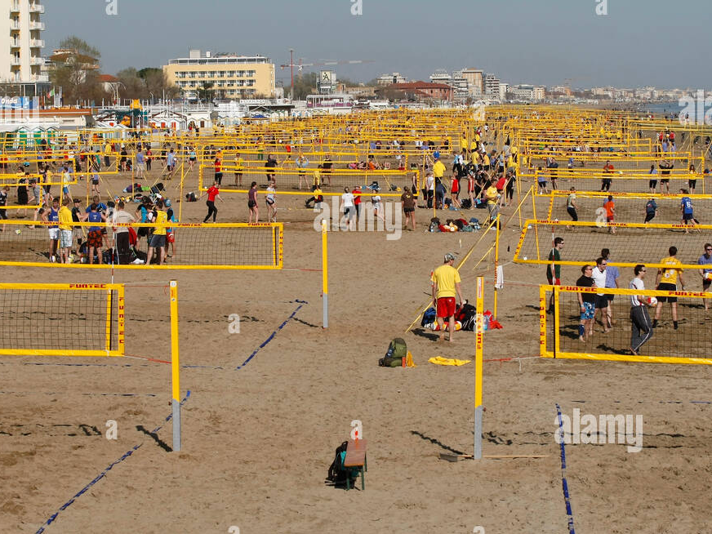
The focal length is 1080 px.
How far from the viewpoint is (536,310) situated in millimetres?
18456

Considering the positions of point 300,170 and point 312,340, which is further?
point 300,170

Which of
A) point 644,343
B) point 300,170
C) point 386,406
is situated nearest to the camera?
point 386,406

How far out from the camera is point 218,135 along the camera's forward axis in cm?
5904

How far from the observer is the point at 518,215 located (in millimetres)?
34010

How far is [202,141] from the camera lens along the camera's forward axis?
53.4m

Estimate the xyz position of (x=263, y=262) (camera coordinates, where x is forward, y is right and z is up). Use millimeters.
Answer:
(24175, -2075, 101)

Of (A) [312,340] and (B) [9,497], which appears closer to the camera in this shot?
(B) [9,497]

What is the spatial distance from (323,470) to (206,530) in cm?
177

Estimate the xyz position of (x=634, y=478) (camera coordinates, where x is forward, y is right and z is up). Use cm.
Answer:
(1008, 260, -198)

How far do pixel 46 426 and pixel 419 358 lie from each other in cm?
538

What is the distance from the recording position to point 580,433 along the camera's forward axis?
37.5 ft

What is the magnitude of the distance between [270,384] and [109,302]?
2225 mm

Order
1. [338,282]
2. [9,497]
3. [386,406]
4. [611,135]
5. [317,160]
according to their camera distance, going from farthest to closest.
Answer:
[611,135], [317,160], [338,282], [386,406], [9,497]

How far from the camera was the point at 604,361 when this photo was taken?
14867mm

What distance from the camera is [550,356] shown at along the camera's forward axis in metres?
13.3

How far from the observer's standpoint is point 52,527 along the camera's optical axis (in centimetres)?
894

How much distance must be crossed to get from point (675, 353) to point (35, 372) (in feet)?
28.6

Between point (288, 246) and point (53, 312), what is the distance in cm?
969

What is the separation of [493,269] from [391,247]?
12.7ft

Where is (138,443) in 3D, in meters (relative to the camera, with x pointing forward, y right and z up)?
(11.15, -2.24, -1.82)

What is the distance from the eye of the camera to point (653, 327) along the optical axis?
17175 mm

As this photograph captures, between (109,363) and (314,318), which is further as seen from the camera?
(314,318)
